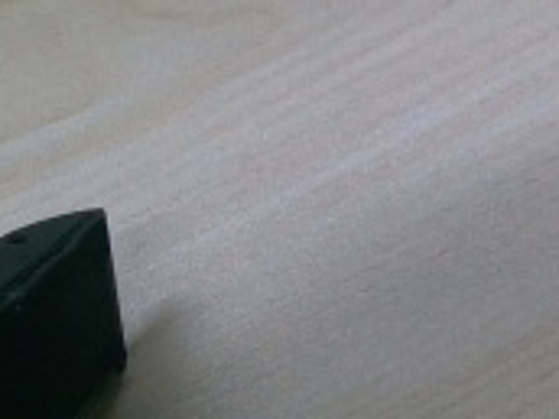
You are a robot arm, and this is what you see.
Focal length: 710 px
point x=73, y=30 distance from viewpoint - 13 centimetres
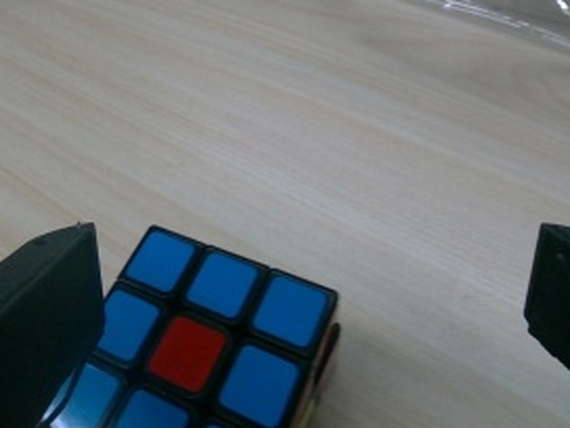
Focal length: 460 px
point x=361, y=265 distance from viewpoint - 18 centimetres
